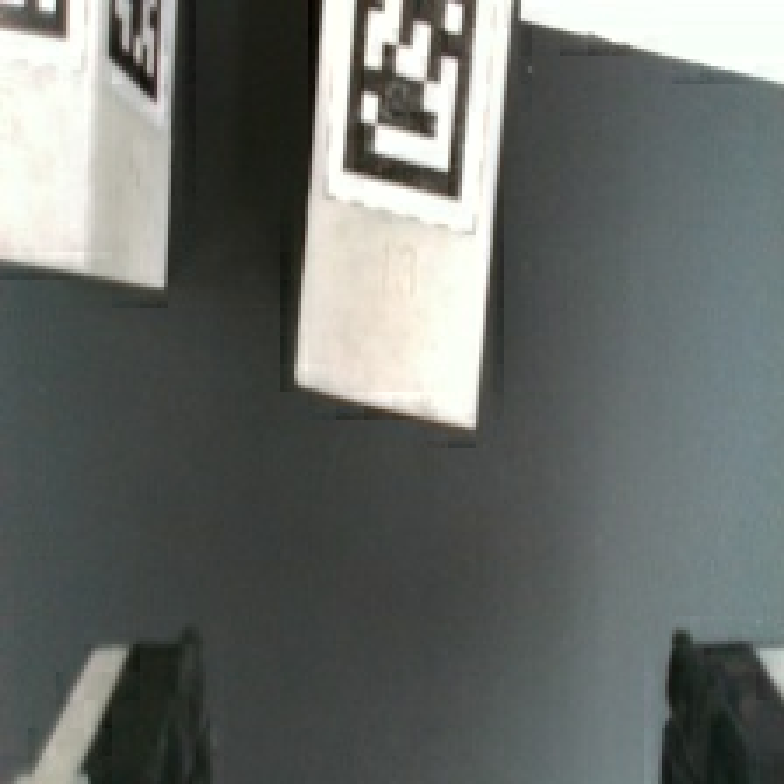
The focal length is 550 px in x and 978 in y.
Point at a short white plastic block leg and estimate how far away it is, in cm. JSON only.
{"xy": [400, 208], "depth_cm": 8.9}
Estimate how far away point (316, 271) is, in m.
0.09
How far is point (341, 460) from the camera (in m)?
0.12
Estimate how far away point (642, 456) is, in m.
0.12
